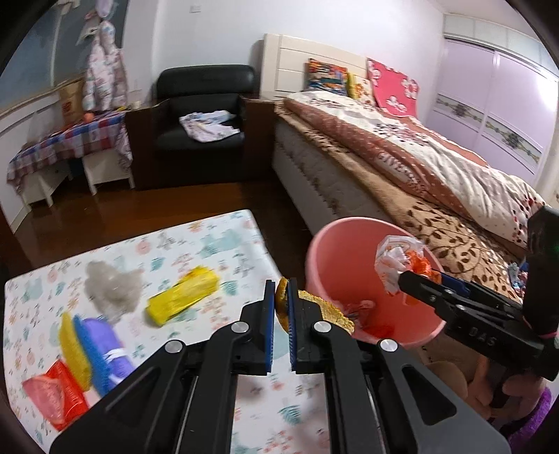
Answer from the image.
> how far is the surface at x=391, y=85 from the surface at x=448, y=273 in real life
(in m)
2.205
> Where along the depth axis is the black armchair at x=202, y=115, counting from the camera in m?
1.202
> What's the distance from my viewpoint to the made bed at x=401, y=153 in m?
0.507
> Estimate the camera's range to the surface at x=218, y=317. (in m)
0.221
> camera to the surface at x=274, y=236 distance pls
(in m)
1.051
